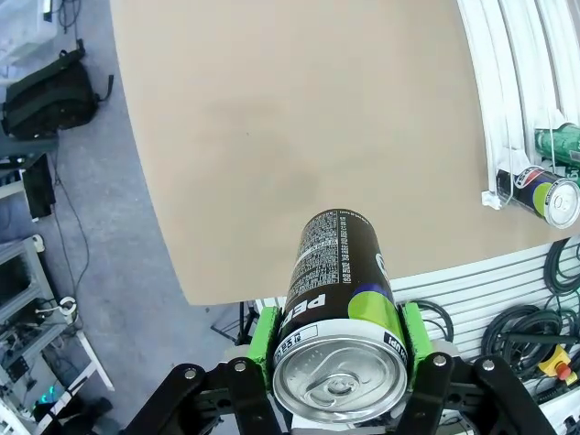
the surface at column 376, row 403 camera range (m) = 0.109
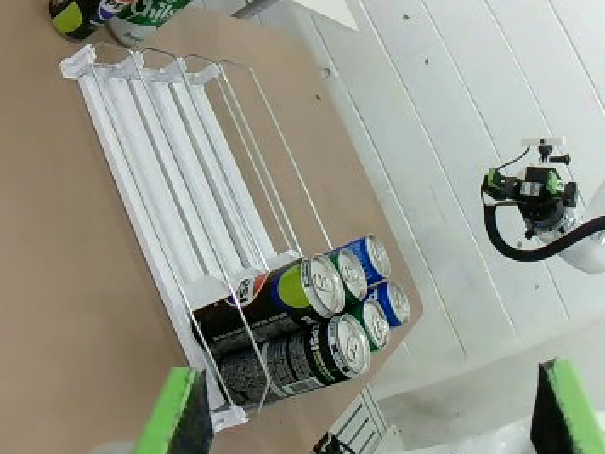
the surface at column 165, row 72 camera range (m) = 0.676
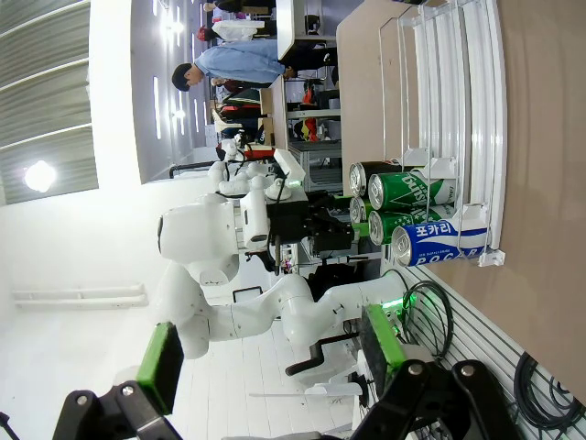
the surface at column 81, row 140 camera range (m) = 3.495
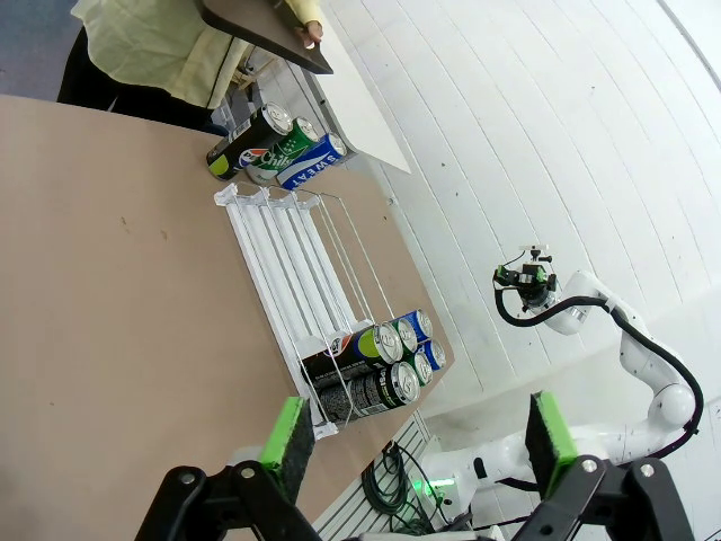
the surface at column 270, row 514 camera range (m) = 0.084
